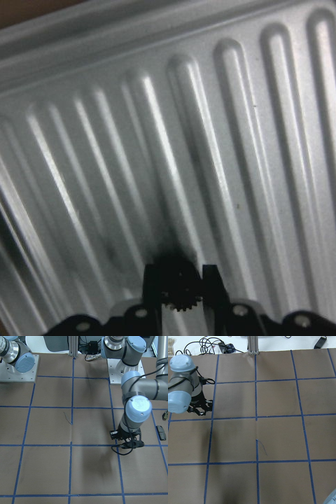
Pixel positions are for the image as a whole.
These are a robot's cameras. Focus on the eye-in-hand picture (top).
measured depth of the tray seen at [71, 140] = 13.7 cm
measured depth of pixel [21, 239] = 14.6 cm
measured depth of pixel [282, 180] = 15.4 cm
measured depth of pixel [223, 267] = 16.4 cm
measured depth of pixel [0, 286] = 14.7 cm
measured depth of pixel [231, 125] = 14.4 cm
